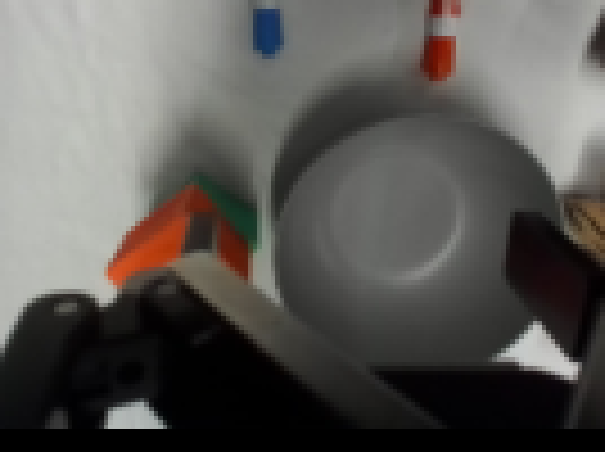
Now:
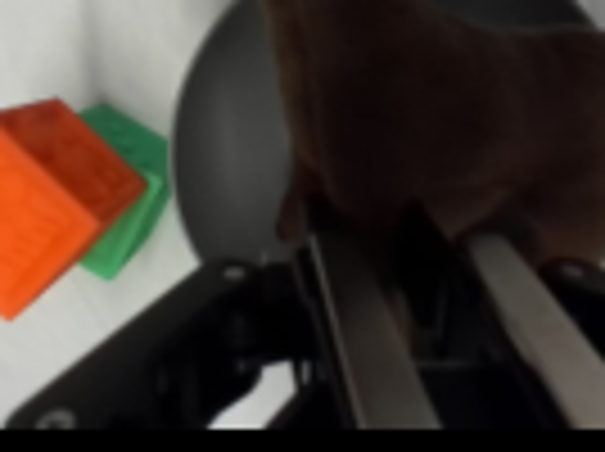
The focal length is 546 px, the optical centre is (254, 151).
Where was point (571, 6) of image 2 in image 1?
[536, 169]
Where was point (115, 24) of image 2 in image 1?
[216, 115]
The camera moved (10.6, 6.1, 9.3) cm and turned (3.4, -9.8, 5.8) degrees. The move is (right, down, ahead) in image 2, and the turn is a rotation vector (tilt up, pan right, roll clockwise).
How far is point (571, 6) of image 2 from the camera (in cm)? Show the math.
Match in image 1: (536, 169)
Lens distortion: small
Without the rotation = (536, 169) rotated by (-3.4, 9.8, -5.8) degrees = (670, 168)
Disparity in y = 168 − 6 = 162 px
Pixels from centre = 168 − 151 = 17 px
Depth = (focal length × move down − pixels from centre × move ahead) / disparity = (546 × 6.1 − 17 × 9.3) / 162 = (3330.6 − 158.1) / 162 = 3172.5 / 162 = 19.6 cm
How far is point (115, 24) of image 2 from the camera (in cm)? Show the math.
Match in image 1: (216, 115)
Lens distortion: small
Without the rotation = (216, 115) rotated by (-3.4, 9.8, -5.8) degrees = (308, 147)
Disparity in x = 308 − 115 = 193 px
Pixels from centre = 308 − 254 = 54 px
Depth = (focal length × move right − pixels from centre × move ahead) / disparity = (546 × 10.6 − 54 × 9.3) / 193 = (5787.6 − 502.2) / 193 = 5285.4 / 193 = 27.4 cm
